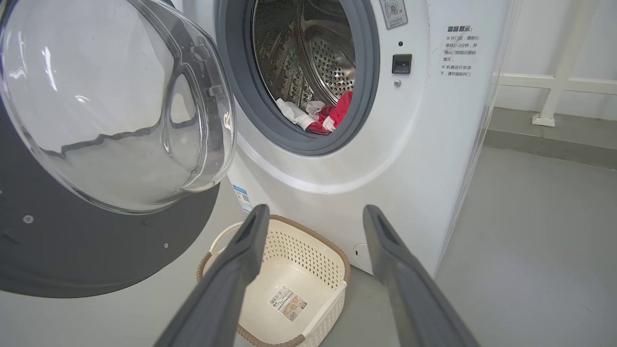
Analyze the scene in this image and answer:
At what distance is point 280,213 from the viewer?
2.174 feet

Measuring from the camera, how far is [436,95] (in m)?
0.27

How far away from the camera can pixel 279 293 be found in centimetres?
58.5

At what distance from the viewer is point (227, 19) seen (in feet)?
1.38

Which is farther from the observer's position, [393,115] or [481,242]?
[481,242]

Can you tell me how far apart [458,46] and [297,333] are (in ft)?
1.81

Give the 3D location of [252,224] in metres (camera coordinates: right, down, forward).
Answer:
(-0.022, 0.012, 0.095)

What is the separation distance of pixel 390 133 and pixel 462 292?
0.43 meters

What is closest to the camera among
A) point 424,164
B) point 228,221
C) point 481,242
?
point 424,164

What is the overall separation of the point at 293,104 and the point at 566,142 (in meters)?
1.00

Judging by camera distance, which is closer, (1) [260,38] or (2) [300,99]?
(1) [260,38]

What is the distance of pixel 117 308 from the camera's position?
625mm

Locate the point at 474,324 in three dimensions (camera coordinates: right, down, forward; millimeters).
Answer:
(340, 267, 467)

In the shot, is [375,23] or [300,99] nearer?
[375,23]

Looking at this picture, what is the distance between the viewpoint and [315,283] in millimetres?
588

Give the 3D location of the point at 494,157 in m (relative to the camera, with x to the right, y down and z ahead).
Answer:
(0.737, -0.141, 0.910)

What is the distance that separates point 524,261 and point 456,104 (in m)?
0.54

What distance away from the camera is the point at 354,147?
1.328 feet

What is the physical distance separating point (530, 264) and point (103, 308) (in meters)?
1.11

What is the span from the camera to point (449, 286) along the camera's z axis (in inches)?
21.27

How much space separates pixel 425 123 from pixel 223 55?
40.3cm

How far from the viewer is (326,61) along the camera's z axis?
0.74m

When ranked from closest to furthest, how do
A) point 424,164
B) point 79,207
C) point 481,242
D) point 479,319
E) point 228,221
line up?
1. point 79,207
2. point 424,164
3. point 479,319
4. point 481,242
5. point 228,221
